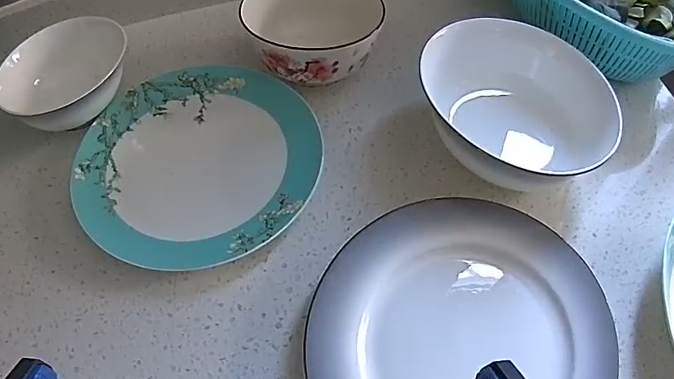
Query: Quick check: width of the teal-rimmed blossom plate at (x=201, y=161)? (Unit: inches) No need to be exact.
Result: ~7 inches
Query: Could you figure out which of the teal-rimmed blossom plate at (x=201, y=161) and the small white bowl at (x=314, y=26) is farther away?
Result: the small white bowl
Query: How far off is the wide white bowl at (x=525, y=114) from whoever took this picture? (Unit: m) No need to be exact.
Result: ~0.33 meters
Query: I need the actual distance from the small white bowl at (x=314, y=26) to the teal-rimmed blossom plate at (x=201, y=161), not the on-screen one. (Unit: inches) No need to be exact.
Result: ~6 inches
